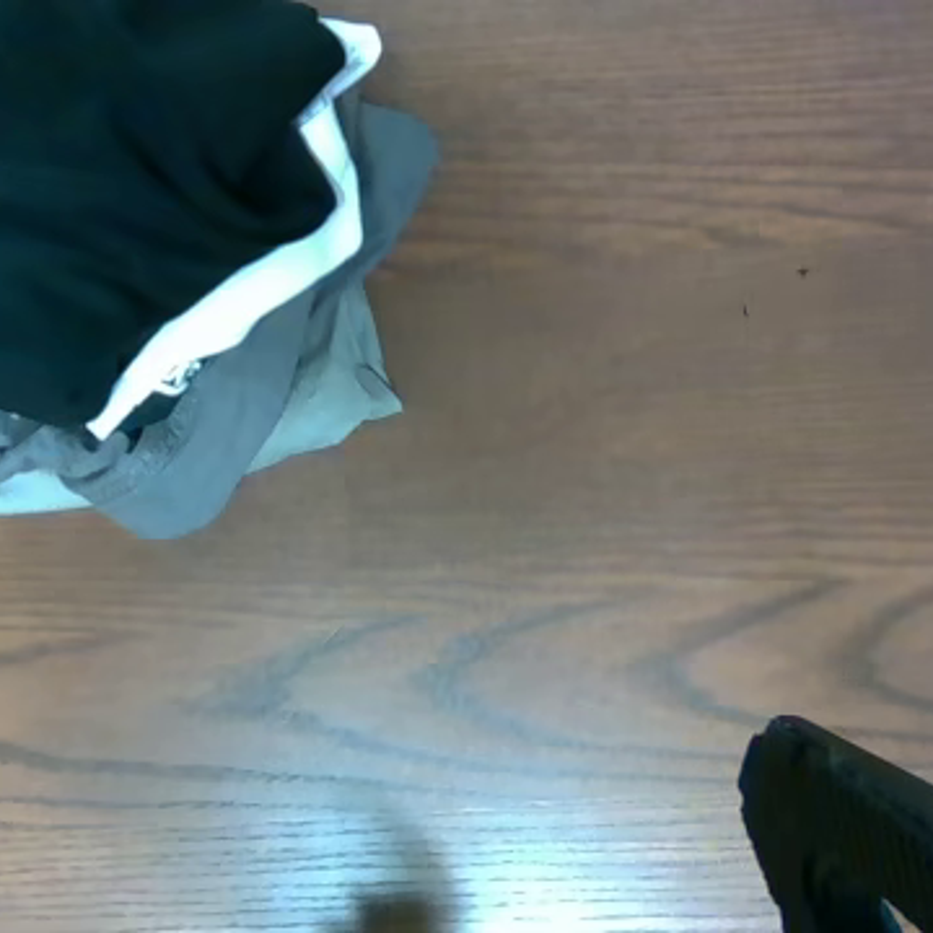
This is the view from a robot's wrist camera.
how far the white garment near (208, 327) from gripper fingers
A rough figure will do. 11 inches
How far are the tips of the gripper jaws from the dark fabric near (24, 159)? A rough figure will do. 10 inches
